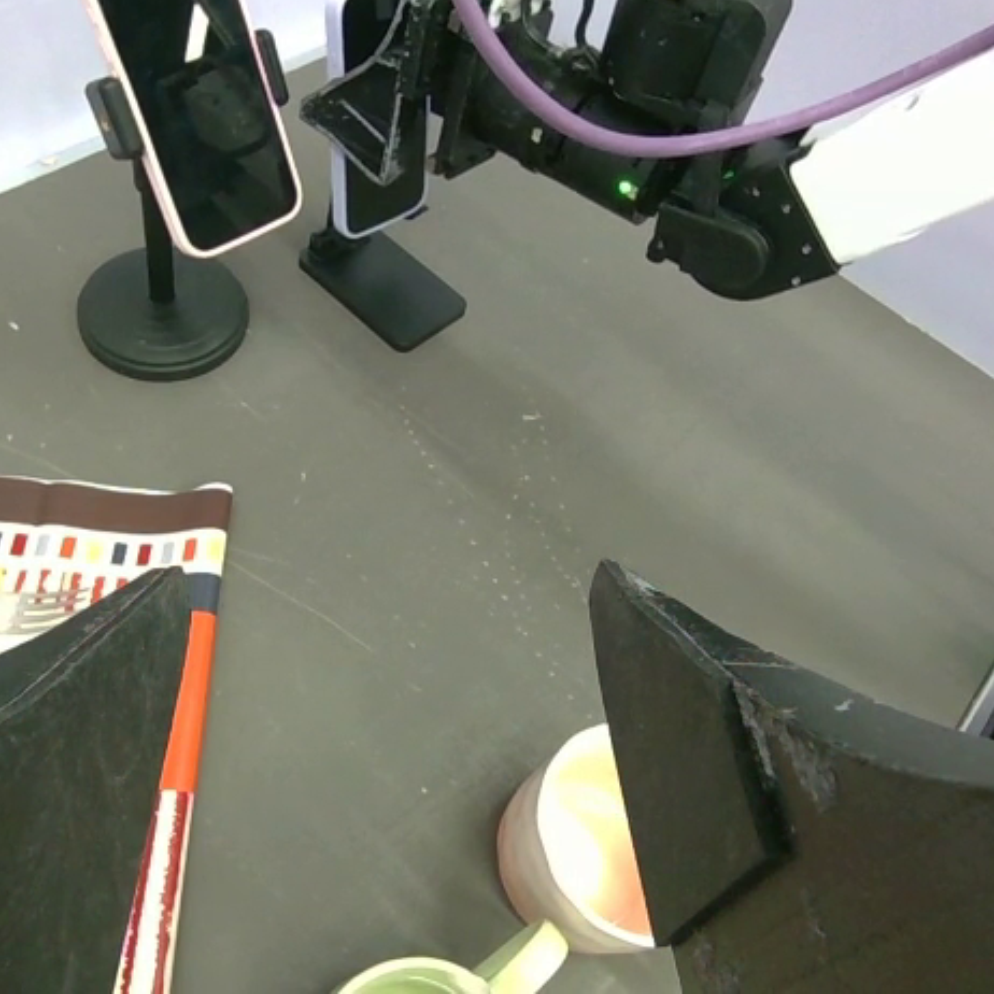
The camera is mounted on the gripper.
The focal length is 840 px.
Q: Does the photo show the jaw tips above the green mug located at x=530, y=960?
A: Yes.
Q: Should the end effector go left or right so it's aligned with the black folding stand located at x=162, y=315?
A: Left.
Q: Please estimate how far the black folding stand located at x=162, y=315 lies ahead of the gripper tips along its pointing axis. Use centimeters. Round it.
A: 35 cm.
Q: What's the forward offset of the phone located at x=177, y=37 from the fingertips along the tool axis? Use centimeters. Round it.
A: 32 cm.
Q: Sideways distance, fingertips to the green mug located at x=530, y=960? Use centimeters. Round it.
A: 6 cm to the right.
